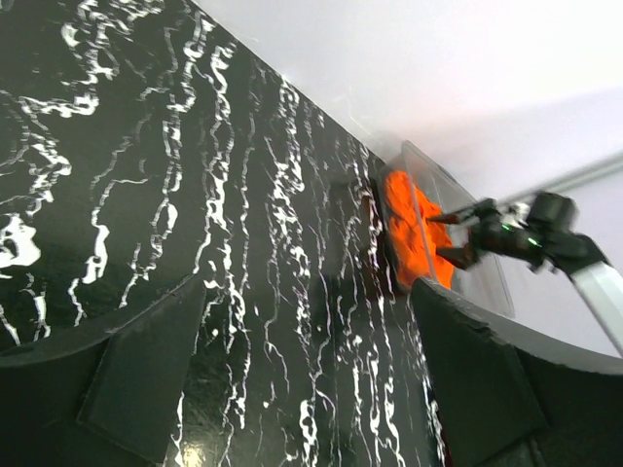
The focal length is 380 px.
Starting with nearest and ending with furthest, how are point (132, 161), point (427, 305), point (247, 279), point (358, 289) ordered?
1. point (427, 305)
2. point (132, 161)
3. point (247, 279)
4. point (358, 289)

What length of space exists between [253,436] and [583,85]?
76.8 centimetres

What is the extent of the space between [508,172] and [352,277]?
1.786 feet

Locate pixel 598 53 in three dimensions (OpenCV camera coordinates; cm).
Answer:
(46.4, -29.8, 61.1)

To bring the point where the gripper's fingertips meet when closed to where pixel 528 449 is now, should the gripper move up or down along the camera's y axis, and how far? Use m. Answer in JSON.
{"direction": "down", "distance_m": 0.021}

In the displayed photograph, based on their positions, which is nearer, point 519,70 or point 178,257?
point 178,257

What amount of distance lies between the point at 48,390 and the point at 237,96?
0.514 meters

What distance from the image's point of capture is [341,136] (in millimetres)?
723

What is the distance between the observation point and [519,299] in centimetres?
88.2

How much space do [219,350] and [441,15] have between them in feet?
1.792

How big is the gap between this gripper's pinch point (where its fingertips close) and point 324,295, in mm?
369

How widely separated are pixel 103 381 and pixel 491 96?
763mm

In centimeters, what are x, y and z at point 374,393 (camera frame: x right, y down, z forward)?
(8.4, 21.4, 51.7)

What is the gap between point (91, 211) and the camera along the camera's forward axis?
315 mm

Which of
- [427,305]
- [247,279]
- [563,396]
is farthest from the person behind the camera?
[247,279]

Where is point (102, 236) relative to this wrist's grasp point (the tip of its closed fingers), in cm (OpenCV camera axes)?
(-17.4, -1.9, 16.6)

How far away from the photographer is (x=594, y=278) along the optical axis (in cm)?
53.6

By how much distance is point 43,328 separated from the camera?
0.262 meters

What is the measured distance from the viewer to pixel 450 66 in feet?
2.049

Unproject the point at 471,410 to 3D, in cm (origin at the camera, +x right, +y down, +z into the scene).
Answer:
(4.0, 4.4, 9.5)

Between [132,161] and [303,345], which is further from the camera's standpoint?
[303,345]

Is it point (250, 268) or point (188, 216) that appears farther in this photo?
point (250, 268)

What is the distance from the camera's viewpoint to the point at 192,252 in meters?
0.378

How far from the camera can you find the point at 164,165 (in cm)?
38.9

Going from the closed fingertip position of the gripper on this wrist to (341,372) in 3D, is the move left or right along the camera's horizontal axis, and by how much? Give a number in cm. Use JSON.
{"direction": "right", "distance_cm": 3.8}

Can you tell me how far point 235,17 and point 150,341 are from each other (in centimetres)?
57.0

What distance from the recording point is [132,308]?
0.336ft
